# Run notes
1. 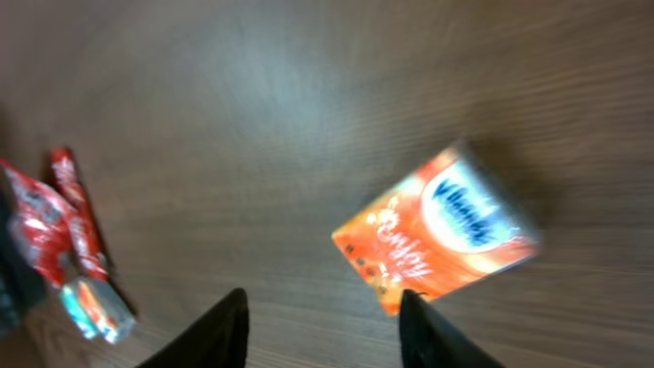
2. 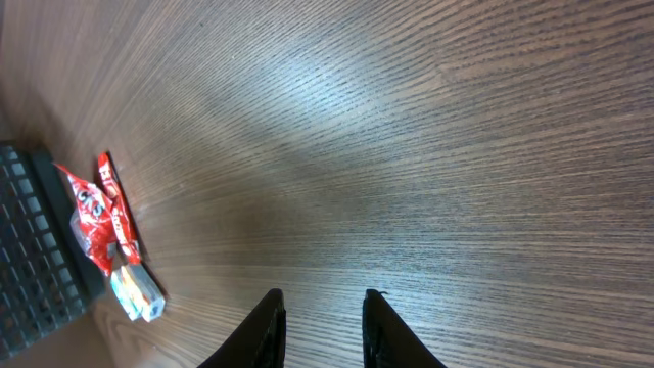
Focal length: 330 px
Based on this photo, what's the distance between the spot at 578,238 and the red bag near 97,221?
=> 20.5 inches
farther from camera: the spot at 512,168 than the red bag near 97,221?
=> nope
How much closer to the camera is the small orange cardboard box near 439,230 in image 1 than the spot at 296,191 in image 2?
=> 3.5 inches
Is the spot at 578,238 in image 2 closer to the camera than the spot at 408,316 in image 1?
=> nope
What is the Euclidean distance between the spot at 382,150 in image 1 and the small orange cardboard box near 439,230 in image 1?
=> 2.0 inches
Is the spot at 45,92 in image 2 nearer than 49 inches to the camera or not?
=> yep
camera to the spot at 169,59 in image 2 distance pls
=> 10.8 inches
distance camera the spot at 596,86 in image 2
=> 4.5 inches
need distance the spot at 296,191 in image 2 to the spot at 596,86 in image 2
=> 6.4 inches
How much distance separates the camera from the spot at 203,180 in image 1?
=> 9.8 inches
